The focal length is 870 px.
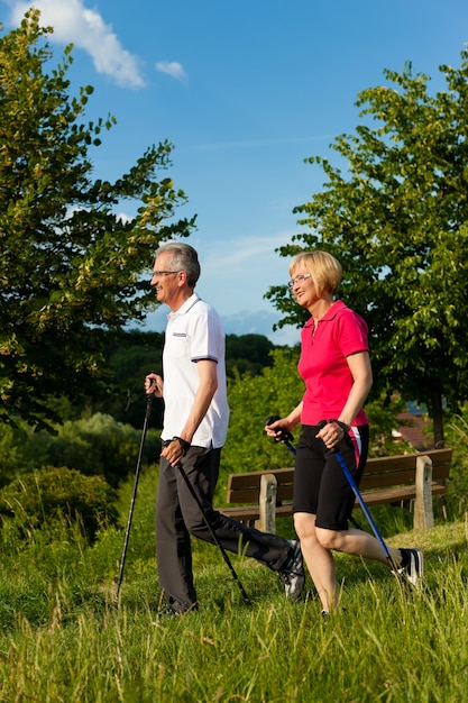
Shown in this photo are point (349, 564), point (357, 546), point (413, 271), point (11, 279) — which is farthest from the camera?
point (413, 271)

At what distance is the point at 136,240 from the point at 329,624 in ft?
26.5

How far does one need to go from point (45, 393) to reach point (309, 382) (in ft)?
30.5

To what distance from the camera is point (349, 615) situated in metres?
3.79

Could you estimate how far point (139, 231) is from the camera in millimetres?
11031

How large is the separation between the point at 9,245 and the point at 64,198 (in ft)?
4.19

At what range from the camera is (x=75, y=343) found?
12266mm

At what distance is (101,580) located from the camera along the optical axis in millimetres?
8328

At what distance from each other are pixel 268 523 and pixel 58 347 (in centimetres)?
472

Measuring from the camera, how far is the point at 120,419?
1710 inches

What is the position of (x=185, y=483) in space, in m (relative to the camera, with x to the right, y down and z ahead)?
(-0.28, 0.77, 5.09)

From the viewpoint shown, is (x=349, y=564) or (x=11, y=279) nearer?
(x=349, y=564)

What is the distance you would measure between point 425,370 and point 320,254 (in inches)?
493

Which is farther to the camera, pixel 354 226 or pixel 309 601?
pixel 354 226

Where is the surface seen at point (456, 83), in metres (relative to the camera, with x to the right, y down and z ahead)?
(4.62, -5.56, 18.03)

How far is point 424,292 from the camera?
15.6 metres

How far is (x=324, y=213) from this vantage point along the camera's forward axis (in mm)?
17641

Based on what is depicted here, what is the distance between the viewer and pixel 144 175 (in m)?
13.2

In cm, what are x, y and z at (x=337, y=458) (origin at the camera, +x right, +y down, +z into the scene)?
(53, 55, 446)

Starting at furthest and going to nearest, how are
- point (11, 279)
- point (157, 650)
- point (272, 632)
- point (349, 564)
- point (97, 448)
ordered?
point (97, 448)
point (11, 279)
point (349, 564)
point (272, 632)
point (157, 650)

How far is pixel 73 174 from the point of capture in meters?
12.5

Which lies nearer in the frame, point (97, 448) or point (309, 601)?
point (309, 601)

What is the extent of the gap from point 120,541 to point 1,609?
5.03 metres
